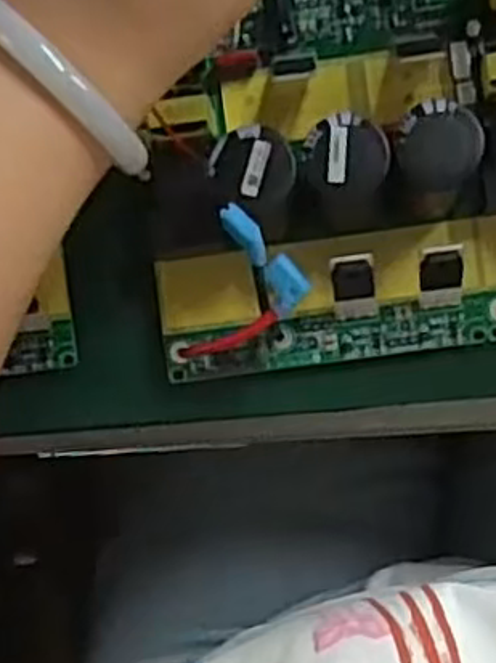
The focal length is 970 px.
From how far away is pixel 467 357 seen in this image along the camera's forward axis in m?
0.370

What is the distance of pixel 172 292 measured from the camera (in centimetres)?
37.3

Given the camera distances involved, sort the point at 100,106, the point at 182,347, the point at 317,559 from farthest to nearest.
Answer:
the point at 317,559 > the point at 182,347 > the point at 100,106

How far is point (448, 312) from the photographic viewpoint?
0.363 m

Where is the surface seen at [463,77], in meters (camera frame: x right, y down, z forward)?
(0.080, -0.093, 0.364)

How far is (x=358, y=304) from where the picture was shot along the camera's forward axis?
1.179ft

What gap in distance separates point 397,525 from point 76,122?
343 millimetres

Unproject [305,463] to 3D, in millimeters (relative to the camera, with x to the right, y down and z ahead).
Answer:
(33, 74, 539)

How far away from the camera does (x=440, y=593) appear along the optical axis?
0.286m

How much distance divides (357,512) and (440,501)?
4.9 centimetres

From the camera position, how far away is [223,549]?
1.759 feet

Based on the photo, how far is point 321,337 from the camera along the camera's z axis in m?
0.368

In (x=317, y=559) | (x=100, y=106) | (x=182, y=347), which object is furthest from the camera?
(x=317, y=559)

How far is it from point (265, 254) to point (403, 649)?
13.3cm

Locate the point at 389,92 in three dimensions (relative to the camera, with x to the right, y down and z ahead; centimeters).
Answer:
(5.4, -8.9, 37.1)

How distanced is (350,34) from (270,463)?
0.250 metres

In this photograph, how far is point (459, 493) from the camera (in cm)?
53.8

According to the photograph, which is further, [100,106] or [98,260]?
[98,260]

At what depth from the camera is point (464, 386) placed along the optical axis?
0.376m

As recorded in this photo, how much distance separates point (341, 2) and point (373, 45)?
21mm

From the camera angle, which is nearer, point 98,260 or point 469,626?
point 469,626

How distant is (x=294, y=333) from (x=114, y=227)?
79mm

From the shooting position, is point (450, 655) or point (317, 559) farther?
point (317, 559)
